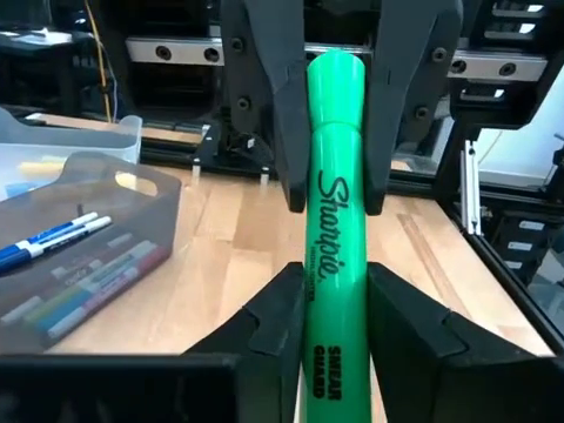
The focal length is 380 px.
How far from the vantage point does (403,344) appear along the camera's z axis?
74 mm

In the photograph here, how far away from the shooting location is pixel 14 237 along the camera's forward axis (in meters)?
0.376

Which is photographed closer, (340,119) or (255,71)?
(340,119)

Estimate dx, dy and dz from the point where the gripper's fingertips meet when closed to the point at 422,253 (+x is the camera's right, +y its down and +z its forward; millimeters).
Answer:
(168, 34, 380)

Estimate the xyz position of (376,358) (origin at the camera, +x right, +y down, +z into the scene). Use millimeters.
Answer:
(23, 36, 92)

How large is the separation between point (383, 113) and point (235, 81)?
65 millimetres

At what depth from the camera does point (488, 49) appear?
0.507 ft

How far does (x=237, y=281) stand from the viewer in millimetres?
391

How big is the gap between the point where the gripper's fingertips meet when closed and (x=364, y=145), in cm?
4.0

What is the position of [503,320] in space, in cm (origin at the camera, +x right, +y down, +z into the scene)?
(23.6, 11.6, 39.0)

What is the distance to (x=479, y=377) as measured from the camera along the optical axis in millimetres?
49

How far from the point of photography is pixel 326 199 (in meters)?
0.102

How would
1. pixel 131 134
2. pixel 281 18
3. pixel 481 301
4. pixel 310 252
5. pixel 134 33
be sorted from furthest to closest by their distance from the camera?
pixel 131 134 → pixel 481 301 → pixel 134 33 → pixel 281 18 → pixel 310 252

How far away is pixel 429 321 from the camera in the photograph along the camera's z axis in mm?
70

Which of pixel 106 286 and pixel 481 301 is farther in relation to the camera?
pixel 481 301

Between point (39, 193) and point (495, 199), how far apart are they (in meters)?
0.660

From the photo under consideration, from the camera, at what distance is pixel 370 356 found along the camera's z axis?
0.095m

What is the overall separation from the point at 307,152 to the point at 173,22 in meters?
0.097

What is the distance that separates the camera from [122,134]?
511 mm

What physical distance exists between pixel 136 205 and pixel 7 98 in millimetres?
2634

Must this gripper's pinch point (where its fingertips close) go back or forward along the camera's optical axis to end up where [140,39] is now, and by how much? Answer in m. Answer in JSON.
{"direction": "forward", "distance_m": 0.049}

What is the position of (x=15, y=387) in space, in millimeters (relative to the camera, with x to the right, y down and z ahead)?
(-25, 16, 36)

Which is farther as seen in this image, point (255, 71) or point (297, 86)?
point (255, 71)

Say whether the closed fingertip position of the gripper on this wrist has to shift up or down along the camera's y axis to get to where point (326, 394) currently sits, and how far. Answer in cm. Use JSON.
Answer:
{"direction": "down", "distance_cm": 2.2}

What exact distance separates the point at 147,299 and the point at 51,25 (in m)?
2.271

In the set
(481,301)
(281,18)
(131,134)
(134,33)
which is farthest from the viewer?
(131,134)

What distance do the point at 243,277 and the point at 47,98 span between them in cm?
250.6
